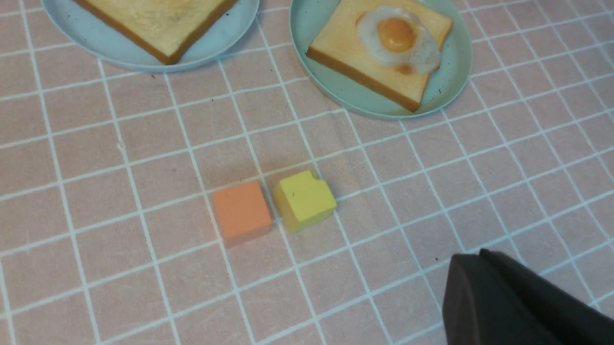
Comparing point (155, 170) with point (478, 222), the nearer to the camera is point (155, 170).
Comparing point (213, 120) with point (522, 153), the nearer to the camera is point (213, 120).
Comparing point (73, 134) with point (464, 63), the nearer to the camera is point (73, 134).
The image puts point (289, 132) at a depth of 399 mm.
